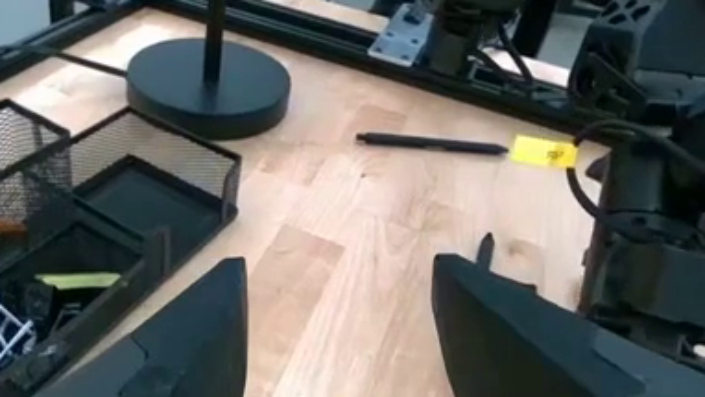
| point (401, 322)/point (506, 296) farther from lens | point (401, 322) |
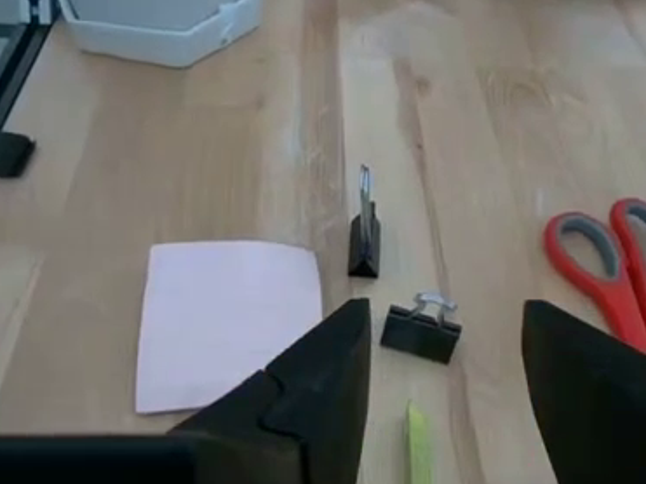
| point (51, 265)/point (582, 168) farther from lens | point (582, 168) |
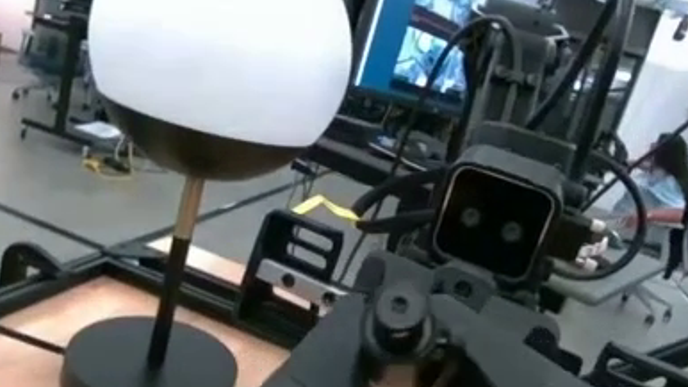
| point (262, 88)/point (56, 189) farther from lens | point (56, 189) |
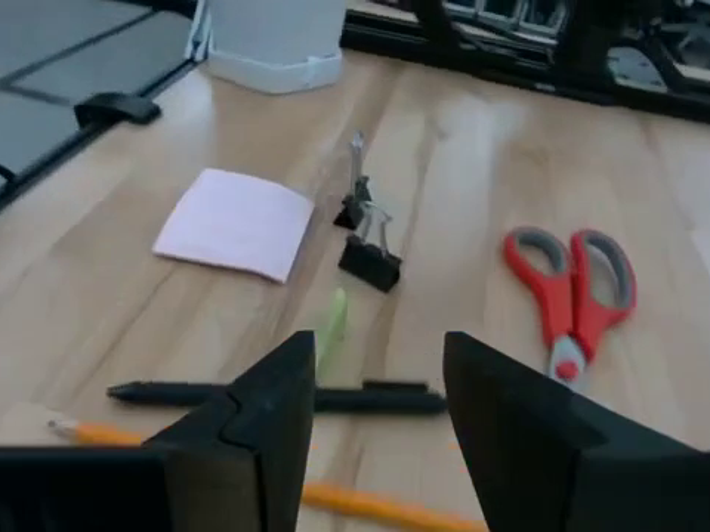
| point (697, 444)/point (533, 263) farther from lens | point (533, 263) |
